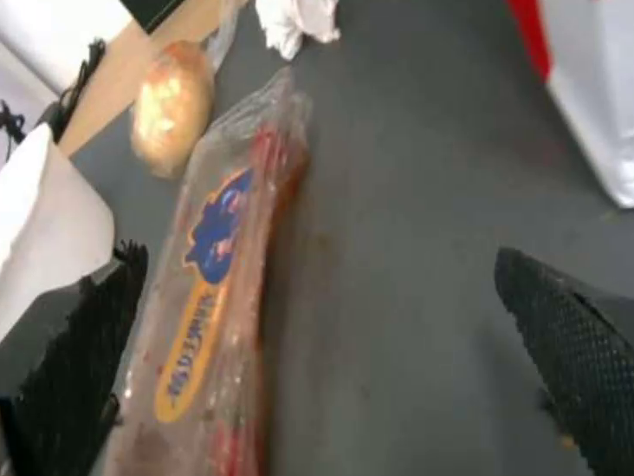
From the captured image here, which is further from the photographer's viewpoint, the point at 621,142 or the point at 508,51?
the point at 508,51

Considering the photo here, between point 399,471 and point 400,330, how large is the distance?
45 millimetres

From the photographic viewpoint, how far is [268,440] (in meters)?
0.208

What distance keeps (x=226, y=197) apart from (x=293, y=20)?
128mm

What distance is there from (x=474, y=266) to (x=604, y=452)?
102 millimetres

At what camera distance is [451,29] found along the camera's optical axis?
9.83 inches

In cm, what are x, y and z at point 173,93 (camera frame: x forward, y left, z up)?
(37.1, 12.8, 9.6)

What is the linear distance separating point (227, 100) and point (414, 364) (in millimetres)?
269

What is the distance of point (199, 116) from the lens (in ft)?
1.255

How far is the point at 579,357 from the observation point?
0.091m

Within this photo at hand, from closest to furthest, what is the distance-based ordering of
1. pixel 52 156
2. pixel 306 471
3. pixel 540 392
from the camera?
pixel 540 392, pixel 306 471, pixel 52 156

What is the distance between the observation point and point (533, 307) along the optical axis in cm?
10.7

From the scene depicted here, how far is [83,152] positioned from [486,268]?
621 mm

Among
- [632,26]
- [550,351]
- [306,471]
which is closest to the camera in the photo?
[550,351]

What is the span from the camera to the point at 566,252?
166 mm

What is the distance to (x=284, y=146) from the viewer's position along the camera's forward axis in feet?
0.852

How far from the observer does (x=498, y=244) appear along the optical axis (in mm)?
182

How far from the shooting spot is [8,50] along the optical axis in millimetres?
876

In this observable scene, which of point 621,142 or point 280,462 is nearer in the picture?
point 621,142

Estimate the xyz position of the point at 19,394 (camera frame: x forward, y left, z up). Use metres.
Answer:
(0.065, 0.049, -0.019)

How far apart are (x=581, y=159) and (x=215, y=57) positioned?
34.2cm

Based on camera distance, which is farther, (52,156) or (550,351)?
(52,156)

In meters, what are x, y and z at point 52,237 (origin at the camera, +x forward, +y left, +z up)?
(0.346, 0.227, 0.001)
